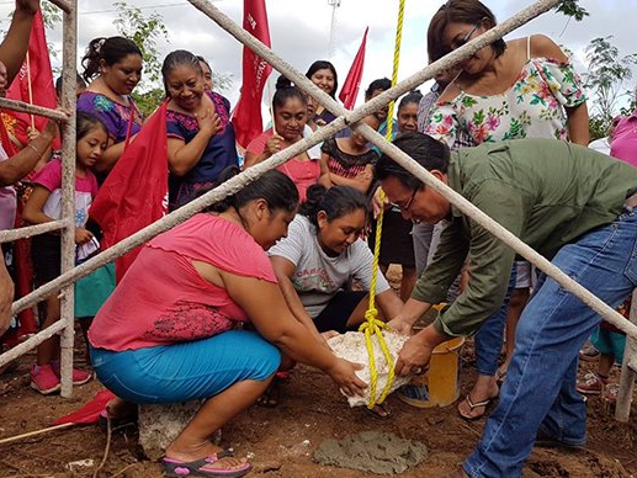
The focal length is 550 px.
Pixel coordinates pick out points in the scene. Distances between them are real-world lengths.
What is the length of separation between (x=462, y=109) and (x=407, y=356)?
50.4 inches

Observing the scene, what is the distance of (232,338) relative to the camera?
2.36 meters

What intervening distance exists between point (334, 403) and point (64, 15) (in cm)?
241

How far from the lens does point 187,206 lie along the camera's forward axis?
1.86 meters

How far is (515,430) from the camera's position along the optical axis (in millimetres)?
1994

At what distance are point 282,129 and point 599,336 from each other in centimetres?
246

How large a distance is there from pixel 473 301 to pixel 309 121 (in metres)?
3.13

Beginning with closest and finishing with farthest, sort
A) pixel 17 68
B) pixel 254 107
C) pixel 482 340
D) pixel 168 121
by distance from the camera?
pixel 17 68, pixel 482 340, pixel 168 121, pixel 254 107

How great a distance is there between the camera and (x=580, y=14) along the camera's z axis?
8.87 m

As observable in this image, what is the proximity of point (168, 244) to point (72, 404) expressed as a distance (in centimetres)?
123

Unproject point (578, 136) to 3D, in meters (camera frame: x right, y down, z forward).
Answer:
(1.36, -0.54, 2.86)

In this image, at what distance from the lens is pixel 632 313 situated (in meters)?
2.73

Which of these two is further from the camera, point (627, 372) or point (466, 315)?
point (627, 372)

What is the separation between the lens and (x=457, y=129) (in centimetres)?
287

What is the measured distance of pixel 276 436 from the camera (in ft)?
8.65

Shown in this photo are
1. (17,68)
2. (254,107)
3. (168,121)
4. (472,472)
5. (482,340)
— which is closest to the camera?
(472,472)

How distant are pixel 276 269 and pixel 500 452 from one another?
1407mm

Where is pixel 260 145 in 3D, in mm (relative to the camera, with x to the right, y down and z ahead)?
(-396, -639, 3819)

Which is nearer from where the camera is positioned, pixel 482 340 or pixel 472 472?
pixel 472 472

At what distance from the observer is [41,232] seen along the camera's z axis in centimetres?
268

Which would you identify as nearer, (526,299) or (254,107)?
(526,299)

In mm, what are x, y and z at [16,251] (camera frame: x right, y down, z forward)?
(-1762, 75, 3298)

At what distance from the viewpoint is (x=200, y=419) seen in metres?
2.30
